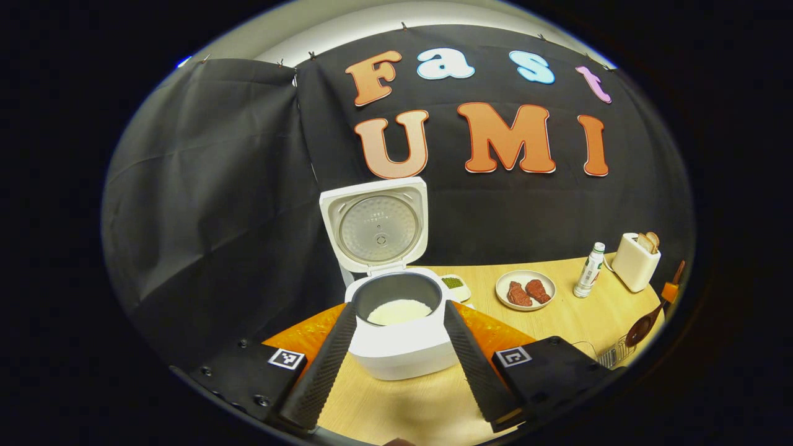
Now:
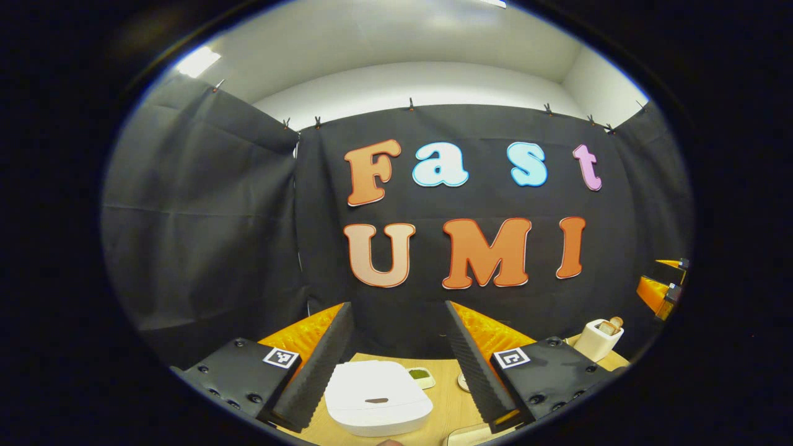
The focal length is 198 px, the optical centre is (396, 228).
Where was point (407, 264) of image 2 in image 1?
[425, 148]
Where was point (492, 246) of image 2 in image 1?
[512, 127]
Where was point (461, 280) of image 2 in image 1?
[485, 163]
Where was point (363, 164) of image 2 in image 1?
[366, 72]
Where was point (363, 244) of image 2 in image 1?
[376, 137]
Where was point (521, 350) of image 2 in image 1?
on the gripper
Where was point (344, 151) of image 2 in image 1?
[344, 67]
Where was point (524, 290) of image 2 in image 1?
[553, 182]
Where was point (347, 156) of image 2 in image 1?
[348, 70]
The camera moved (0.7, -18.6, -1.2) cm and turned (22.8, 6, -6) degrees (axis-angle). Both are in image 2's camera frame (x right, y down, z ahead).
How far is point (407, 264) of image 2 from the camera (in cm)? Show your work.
In image 1: (425, 148)
Lens distortion: too large to triangulate
Estimated depth ≈ 79.1 cm
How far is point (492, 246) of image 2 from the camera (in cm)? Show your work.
In image 1: (512, 127)
Lens distortion: too large to triangulate
Estimated depth ≈ 68.9 cm
